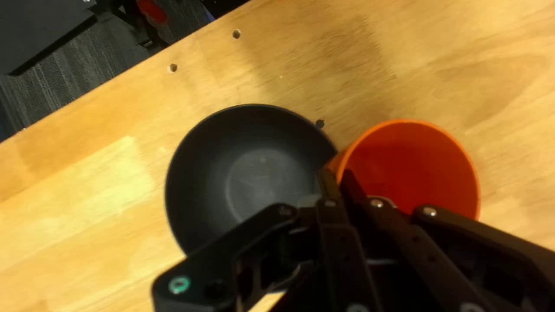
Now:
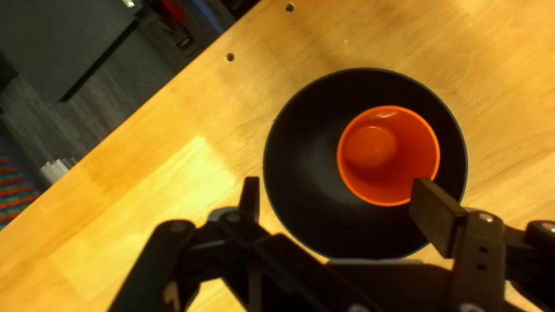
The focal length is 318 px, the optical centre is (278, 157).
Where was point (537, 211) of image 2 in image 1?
hidden
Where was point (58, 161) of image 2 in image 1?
hidden
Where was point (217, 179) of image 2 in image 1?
[138, 181]
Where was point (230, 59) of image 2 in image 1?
[173, 69]
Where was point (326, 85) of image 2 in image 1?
[241, 114]
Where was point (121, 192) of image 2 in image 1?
[46, 174]
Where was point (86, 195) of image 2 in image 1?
[12, 169]
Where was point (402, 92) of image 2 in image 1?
[308, 136]
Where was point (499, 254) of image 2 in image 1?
on the gripper
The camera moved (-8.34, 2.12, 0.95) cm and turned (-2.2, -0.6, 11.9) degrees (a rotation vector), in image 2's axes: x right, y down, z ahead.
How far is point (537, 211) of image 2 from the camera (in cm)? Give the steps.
In image 1: hidden, so can't triangulate
Depth ≈ 32.2 cm
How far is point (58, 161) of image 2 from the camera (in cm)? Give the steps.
In image 1: hidden, so can't triangulate
Depth ≈ 121.5 cm
